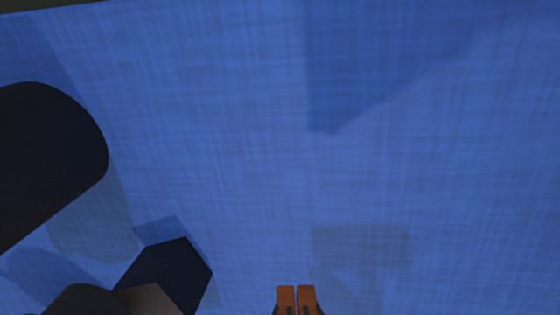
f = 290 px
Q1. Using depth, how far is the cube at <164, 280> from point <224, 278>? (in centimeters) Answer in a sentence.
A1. The 3D distance between the cube at <164, 280> and point <224, 278> comes to 6.2 centimetres.

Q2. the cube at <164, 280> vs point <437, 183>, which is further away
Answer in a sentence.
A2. Checking the cube at <164, 280> against point <437, 183>, the farther from the camera turns out to be the cube at <164, 280>.

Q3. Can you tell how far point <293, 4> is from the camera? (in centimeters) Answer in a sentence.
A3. The estimated depth of point <293, 4> from the camera is 14.0 centimetres.

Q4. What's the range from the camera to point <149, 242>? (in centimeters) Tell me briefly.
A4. Point <149, 242> sits 24.2 centimetres from the camera.

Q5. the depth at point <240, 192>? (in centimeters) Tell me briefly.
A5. Point <240, 192> has a depth from the camera of 20.0 centimetres.

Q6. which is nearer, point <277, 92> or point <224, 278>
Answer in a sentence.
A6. Of point <277, 92> and point <224, 278>, the one in front from the camera's view is point <277, 92>.

